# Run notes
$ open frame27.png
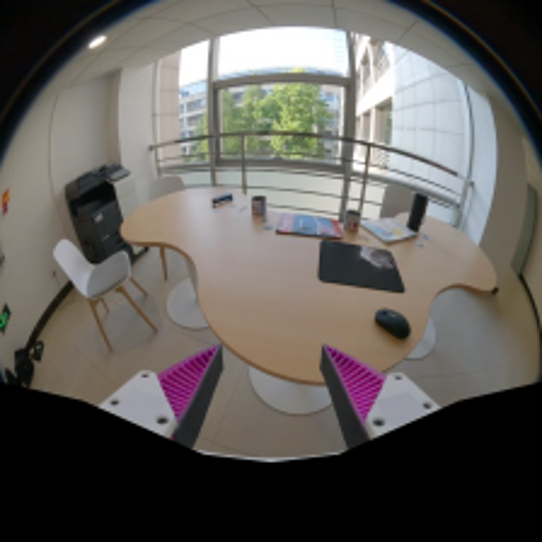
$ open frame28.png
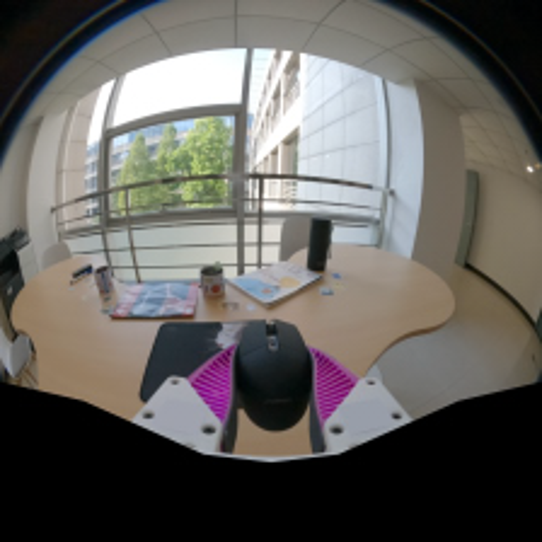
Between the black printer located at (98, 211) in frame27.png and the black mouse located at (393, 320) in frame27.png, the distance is 214 cm.
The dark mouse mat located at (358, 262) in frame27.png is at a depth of 70 cm.
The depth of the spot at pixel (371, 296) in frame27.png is 57 cm.
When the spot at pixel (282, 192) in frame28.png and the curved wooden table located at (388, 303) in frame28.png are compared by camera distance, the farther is the spot at pixel (282, 192) in frame28.png.
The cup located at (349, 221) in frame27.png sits 86 cm from the camera.
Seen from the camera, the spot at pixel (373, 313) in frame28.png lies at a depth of 58 cm.
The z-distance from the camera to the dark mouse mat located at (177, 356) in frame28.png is 40 cm.
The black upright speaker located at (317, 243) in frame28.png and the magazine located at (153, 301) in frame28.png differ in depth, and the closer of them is the magazine.
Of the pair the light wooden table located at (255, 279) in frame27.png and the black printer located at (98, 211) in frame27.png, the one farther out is the black printer.
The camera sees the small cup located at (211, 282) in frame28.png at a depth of 59 cm.
